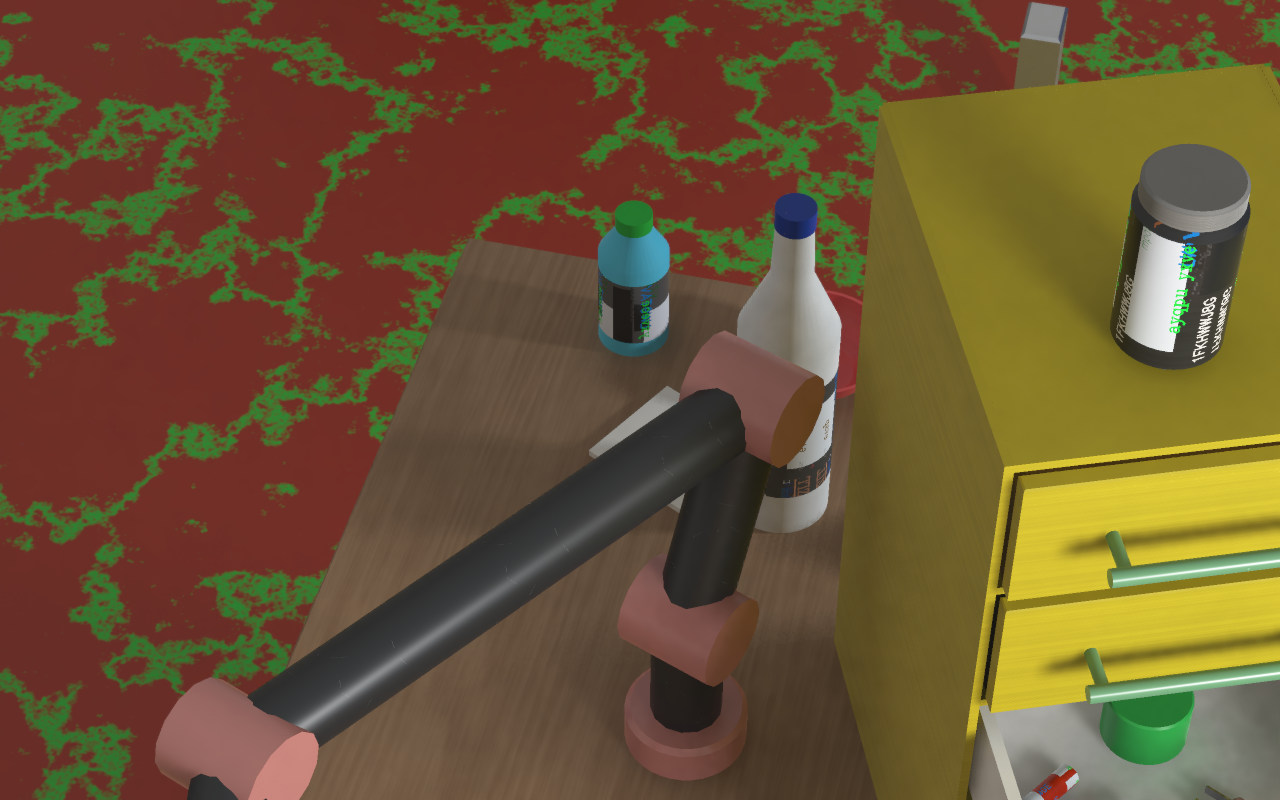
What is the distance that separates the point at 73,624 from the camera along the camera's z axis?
3147mm

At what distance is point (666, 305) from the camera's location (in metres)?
2.290

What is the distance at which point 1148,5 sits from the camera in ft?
12.909

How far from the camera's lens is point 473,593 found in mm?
1757

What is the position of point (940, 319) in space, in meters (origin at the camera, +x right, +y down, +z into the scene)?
(0.173, -0.046, 1.633)

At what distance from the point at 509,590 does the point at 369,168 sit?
1983mm

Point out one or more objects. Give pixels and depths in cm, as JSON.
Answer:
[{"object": "jar", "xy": [1181, 256], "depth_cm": 150.6}, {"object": "bottle", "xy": [633, 283], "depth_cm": 224.8}]

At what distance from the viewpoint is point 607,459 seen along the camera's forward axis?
5.956ft

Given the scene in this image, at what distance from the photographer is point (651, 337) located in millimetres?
2296

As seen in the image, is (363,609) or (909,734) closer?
(909,734)

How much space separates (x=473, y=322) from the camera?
233.3cm

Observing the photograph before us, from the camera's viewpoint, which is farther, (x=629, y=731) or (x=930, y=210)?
(x=629, y=731)

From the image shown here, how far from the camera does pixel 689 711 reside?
6.489ft

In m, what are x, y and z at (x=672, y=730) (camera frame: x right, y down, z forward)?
(0.023, 0.233, 1.996)

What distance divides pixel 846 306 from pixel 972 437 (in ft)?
2.379

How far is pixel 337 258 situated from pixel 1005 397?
2.097 metres

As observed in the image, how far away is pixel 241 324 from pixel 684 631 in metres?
1.674

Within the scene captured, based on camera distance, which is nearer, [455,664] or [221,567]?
[455,664]
